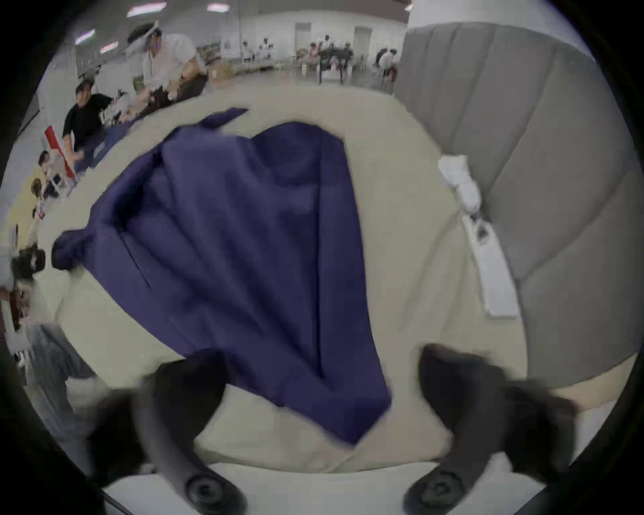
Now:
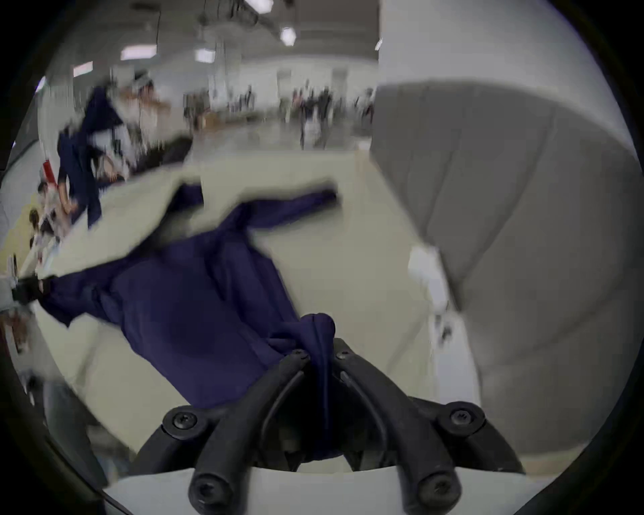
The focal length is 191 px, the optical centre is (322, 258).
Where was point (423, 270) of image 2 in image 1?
[454, 172]
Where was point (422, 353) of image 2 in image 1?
[460, 244]
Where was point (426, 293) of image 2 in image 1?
[457, 195]
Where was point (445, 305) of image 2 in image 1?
[478, 207]
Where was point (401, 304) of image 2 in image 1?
[434, 196]
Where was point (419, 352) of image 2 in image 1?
[457, 242]
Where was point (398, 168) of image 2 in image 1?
[424, 99]
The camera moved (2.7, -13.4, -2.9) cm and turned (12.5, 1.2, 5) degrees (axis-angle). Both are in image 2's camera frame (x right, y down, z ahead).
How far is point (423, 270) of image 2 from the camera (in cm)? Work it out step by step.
In image 1: (454, 172)
Lens distortion: too large to triangulate
Depth ≈ 33.1 cm
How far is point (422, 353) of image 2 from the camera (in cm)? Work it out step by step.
In image 1: (460, 244)
Lens distortion: too large to triangulate
Depth ≈ 24.5 cm
